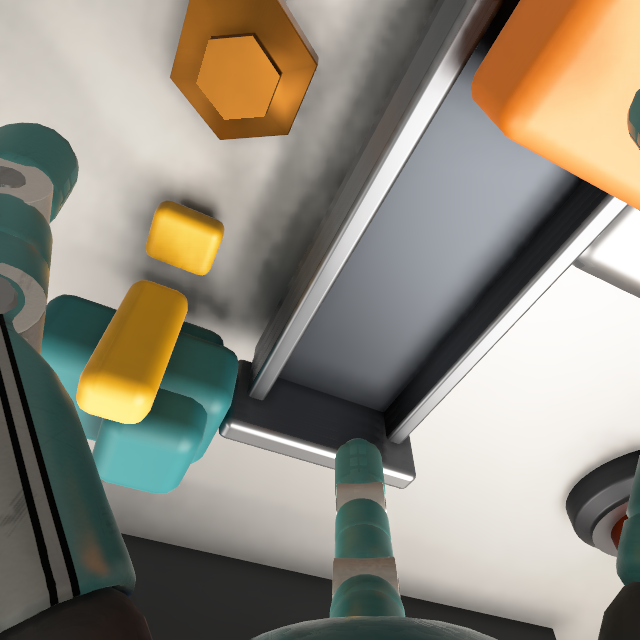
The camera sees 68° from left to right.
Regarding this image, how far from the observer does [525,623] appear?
0.660 metres

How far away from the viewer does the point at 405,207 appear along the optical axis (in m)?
0.234

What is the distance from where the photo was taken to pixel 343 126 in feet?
0.807

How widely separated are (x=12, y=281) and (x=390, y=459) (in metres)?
0.264

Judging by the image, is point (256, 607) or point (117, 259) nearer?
point (117, 259)

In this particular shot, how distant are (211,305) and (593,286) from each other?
251 mm

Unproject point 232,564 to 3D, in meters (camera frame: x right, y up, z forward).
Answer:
(-0.100, -0.280, 0.544)

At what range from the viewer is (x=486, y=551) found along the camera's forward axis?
1.753ft

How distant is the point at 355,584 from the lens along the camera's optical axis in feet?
0.402

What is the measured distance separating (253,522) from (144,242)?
336 millimetres

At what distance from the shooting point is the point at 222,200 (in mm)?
273

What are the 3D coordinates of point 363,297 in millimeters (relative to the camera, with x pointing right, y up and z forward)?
(25, 13, 269)

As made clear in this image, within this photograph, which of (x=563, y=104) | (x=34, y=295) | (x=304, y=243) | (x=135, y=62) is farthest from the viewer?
(x=304, y=243)

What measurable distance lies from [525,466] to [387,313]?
255mm

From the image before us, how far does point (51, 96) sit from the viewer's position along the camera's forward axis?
0.783 ft

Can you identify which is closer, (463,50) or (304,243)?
(463,50)

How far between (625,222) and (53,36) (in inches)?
11.27

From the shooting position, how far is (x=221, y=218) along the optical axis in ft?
0.918

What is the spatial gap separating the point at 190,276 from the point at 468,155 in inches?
7.15

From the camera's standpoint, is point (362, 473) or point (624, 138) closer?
point (624, 138)

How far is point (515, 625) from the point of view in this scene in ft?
2.135

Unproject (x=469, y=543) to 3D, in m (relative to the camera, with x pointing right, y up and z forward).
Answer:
(0.165, -0.246, 0.523)

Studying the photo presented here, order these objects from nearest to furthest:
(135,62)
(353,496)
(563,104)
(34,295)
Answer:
(34,295), (563,104), (353,496), (135,62)
